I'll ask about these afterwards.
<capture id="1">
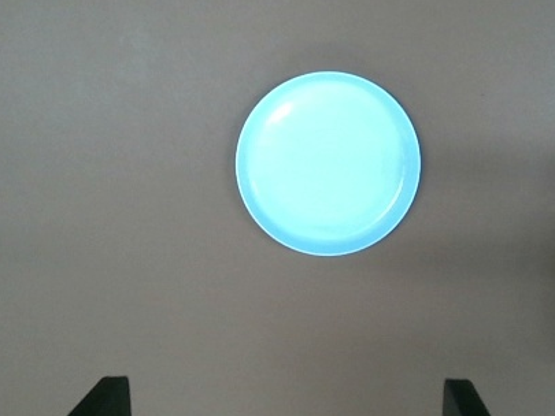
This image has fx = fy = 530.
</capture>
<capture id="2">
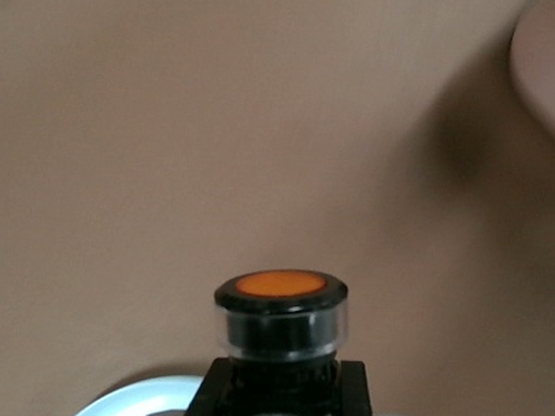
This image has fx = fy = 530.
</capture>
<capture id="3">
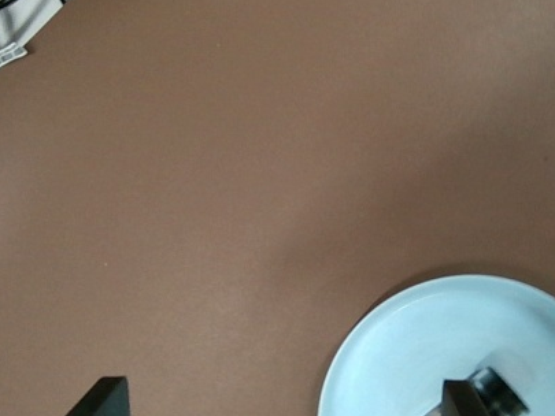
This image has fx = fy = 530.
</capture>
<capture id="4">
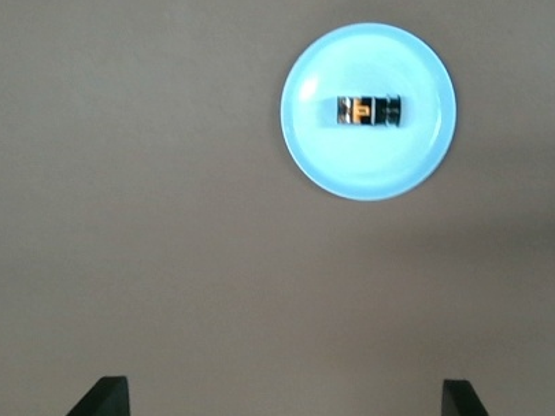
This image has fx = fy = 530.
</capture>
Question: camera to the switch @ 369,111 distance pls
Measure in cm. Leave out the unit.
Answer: 54.1

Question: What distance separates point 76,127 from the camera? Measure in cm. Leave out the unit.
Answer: 62.8

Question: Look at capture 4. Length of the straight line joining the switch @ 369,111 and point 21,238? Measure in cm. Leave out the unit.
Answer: 44.3

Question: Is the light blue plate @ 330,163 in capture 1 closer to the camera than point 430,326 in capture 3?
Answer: No.

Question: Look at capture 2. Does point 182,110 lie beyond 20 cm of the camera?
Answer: Yes.

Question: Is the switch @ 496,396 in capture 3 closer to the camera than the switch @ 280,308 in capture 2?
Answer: No.

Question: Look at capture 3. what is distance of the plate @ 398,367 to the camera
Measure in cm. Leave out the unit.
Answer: 32.6

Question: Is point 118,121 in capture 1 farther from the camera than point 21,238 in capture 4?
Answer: No.

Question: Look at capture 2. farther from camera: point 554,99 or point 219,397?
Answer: point 554,99

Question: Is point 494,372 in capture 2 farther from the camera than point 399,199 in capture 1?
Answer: No.

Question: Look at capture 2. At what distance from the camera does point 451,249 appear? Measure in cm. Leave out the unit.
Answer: 36.4

